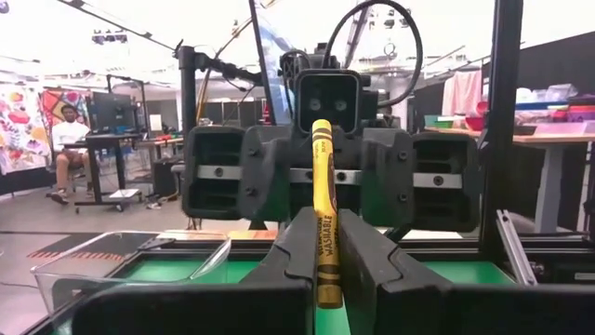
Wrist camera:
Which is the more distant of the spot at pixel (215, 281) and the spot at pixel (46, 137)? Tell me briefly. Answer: My answer is the spot at pixel (46, 137).
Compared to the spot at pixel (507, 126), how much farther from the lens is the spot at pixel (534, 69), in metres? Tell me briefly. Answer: By about 2.24 meters.
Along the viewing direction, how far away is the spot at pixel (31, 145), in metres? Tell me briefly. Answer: That's 4.73 meters.
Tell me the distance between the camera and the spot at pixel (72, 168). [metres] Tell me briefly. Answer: The spot at pixel (72, 168) sits about 4.35 meters away.
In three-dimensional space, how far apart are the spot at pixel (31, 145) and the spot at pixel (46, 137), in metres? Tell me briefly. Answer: They're about 0.26 meters apart.
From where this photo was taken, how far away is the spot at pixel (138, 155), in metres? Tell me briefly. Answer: About 4.75 meters from the camera.
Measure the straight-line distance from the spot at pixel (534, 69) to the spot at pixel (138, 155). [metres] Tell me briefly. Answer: Looks like 5.20 meters.
